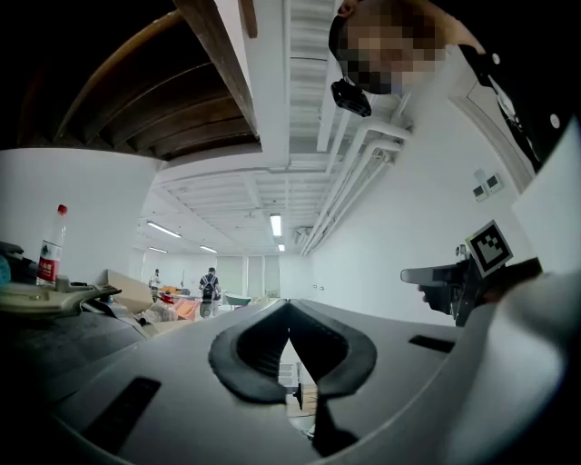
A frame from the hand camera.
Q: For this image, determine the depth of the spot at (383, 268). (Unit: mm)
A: 1451 mm
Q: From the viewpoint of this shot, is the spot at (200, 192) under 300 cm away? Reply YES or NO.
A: YES
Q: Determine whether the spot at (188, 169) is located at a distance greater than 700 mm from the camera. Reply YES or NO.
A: YES
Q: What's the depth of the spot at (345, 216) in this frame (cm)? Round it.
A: 249 cm
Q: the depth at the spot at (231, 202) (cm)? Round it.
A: 258 cm
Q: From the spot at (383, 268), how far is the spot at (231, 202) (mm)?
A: 2766 mm
